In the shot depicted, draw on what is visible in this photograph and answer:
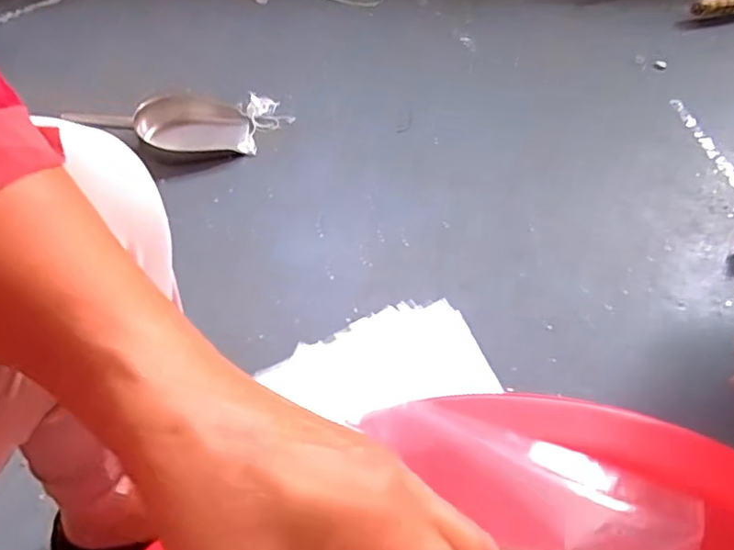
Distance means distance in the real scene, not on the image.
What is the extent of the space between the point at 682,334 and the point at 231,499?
0.708 metres

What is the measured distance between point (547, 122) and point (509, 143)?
0.282 feet

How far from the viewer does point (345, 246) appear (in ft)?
2.699

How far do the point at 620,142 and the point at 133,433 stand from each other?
3.112 feet

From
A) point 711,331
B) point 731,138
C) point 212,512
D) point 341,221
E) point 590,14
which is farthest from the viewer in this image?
point 590,14

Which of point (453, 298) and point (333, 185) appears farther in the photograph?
point (333, 185)

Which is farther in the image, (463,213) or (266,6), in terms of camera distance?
(266,6)

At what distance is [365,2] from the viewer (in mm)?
1194

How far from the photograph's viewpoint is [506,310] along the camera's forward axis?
0.758 m

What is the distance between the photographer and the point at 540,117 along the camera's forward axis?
0.995 metres

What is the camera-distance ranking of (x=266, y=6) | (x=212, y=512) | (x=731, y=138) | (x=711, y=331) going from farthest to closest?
(x=266, y=6) → (x=731, y=138) → (x=711, y=331) → (x=212, y=512)

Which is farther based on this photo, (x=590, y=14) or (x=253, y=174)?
(x=590, y=14)

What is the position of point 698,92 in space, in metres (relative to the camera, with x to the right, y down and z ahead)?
(0.580, -0.321, 0.990)

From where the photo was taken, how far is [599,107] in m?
0.991

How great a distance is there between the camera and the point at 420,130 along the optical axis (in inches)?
39.45

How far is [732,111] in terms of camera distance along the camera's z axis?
96.2cm

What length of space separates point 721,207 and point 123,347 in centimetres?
90.6

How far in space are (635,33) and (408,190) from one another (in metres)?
0.607

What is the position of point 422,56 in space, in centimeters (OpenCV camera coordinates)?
(10.8, -43.1, 112.1)

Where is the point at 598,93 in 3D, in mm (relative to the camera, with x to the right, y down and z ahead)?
(410, -323, 1008)

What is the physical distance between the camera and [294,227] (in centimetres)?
84.6

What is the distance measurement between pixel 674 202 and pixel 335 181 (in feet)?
1.677

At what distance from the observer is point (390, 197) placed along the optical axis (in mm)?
880
